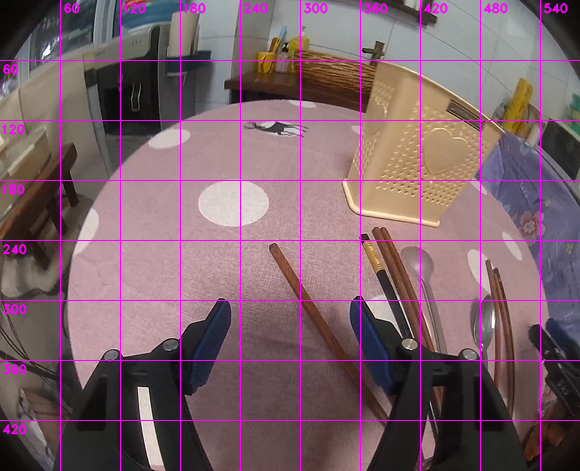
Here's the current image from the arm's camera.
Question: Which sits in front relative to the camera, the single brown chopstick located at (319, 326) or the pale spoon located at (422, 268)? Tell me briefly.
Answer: The closer one is the single brown chopstick.

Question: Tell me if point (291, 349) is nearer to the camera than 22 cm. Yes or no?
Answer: Yes.

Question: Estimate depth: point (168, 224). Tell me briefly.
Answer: About 18 cm from the camera.

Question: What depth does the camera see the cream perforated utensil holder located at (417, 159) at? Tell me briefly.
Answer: 17 cm from the camera.

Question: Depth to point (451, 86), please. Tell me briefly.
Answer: Estimated at 72 cm.

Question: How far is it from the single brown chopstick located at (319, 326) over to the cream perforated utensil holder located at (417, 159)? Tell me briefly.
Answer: Roughly 17 cm in a straight line.

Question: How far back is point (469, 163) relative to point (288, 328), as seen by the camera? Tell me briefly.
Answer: It's 2 cm deeper.

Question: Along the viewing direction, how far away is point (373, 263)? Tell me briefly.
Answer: It's about 19 cm away.

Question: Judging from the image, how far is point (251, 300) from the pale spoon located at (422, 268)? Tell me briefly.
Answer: 16 cm or so.

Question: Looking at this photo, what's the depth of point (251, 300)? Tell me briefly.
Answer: 15 cm.

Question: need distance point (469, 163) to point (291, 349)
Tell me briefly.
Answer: Straight line: 24 cm.

